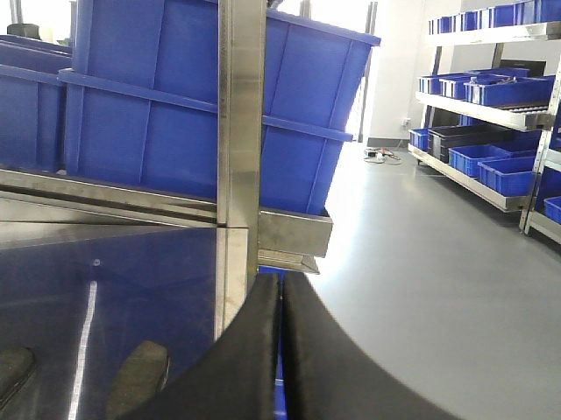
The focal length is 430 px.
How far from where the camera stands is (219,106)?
0.616 m

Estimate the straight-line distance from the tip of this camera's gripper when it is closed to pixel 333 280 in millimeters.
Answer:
2045

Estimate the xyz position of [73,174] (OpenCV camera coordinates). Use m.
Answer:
(-0.349, -0.037, 0.726)

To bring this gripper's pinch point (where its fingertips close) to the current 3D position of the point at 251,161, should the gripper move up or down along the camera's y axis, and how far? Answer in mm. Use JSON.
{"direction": "up", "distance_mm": 82}

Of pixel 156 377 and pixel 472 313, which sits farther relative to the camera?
pixel 472 313

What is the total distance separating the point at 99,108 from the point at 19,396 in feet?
1.554

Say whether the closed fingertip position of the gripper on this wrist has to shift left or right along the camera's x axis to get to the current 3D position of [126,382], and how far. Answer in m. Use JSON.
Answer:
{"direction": "left", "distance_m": 0.118}

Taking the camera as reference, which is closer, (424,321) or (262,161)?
(262,161)

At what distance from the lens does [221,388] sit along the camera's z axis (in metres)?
0.067

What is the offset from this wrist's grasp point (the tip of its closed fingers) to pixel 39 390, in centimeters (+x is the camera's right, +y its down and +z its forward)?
(-18.8, 12.0, 21.7)

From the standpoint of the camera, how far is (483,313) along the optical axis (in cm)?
189.9

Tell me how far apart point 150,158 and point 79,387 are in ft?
1.443

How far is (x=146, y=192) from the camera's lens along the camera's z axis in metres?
0.689

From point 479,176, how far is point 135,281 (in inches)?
125.01

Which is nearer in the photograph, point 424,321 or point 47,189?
point 47,189

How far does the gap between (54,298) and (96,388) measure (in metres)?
0.150

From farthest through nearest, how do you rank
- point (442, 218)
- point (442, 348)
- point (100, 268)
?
point (442, 218)
point (442, 348)
point (100, 268)

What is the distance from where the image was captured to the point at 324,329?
0.286 ft

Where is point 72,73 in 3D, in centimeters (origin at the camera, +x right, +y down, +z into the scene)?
(-31.9, -18.7, 66.2)

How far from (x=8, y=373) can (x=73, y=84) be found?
46.9 centimetres

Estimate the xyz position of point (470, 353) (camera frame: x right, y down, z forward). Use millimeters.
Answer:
(689, 584, 1632)

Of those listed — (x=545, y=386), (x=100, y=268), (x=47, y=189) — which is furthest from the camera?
(x=545, y=386)

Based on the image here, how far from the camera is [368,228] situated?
275.8cm

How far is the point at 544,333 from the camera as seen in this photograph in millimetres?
1779

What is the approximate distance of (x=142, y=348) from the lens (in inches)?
14.50

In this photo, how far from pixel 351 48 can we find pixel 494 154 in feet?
10.291

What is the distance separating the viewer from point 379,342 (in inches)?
65.93
